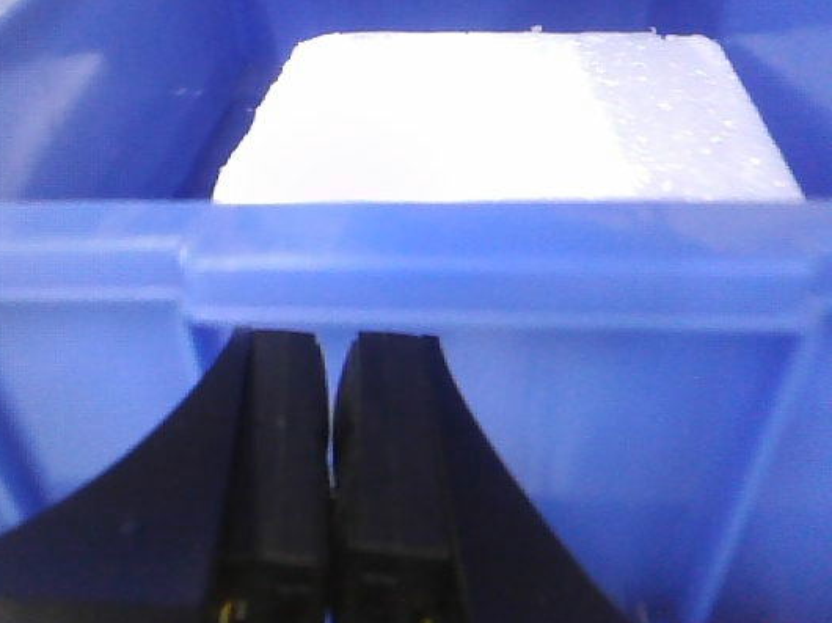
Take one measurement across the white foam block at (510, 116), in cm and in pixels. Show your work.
True size ≈ 24.2 cm
Edges: (254, 118), (760, 115)
Size in pixels = √((760 - 254)² + (118 - 115)²) = 506 px
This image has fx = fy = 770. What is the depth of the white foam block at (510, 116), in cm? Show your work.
Distance = focal length × true size / size in pixels = 770 × 24.2 / 506 = 36.8 cm
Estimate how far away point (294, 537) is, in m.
0.077
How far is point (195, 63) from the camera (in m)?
0.488
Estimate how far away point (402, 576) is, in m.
0.074
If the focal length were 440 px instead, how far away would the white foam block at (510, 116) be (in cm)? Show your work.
Distance = focal length × true size / size in pixels = 440 × 24.2 / 506 = 21.0 cm
